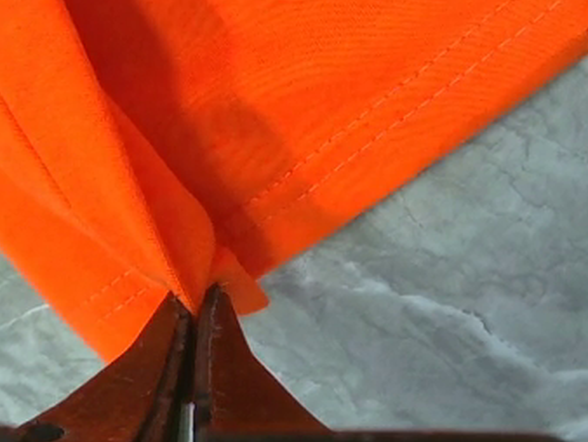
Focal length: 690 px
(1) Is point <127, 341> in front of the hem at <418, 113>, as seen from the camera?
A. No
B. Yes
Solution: A. No
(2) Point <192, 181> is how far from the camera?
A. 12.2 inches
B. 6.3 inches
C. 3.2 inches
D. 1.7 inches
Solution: B. 6.3 inches
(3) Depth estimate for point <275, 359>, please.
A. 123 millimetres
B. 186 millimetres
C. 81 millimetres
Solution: B. 186 millimetres
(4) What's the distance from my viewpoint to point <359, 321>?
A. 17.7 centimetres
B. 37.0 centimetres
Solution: A. 17.7 centimetres
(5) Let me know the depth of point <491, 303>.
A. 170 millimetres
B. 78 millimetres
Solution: A. 170 millimetres
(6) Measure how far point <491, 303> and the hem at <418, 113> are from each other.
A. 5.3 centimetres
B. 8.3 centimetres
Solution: A. 5.3 centimetres
